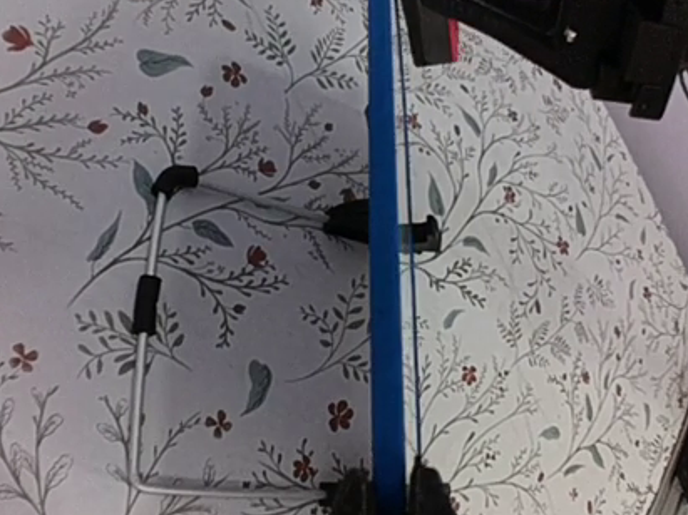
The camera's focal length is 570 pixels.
<question>What's the fingertip-to-target distance if the target is the blue strip at (x=385, y=291)? In m, please.</question>
<answer>0.037 m</answer>
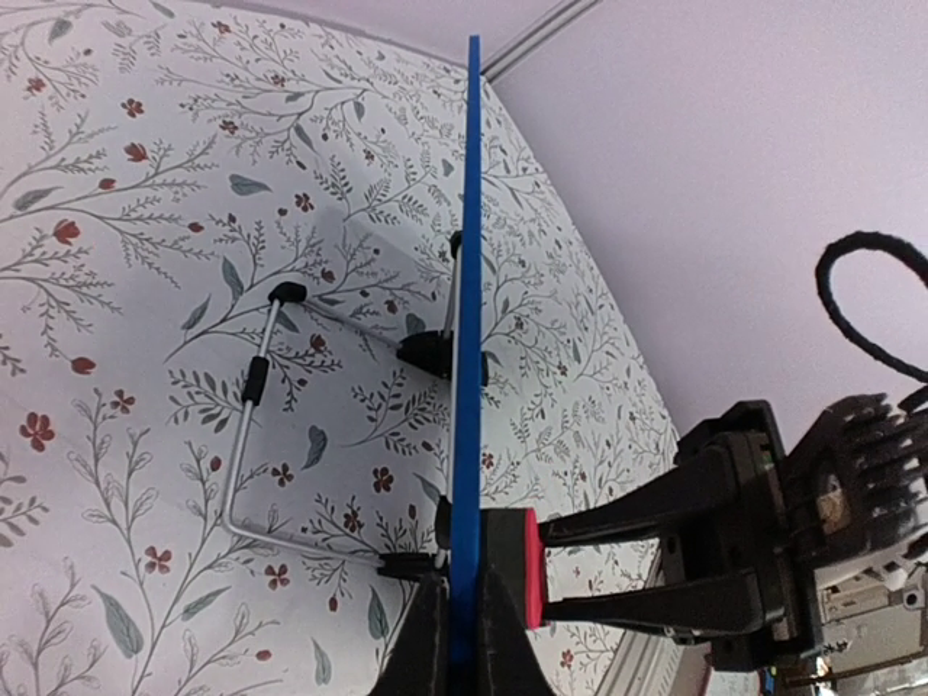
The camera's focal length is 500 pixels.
<question>What's the fingertip-to-target distance if the target is the blue strip? In m, please.</question>
<answer>0.018 m</answer>
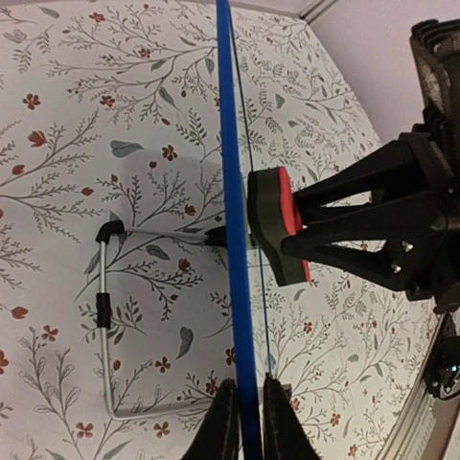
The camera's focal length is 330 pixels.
<question>What's the fingertip-to-target distance if the target is the blue strip? In m, please.</question>
<answer>0.068 m</answer>
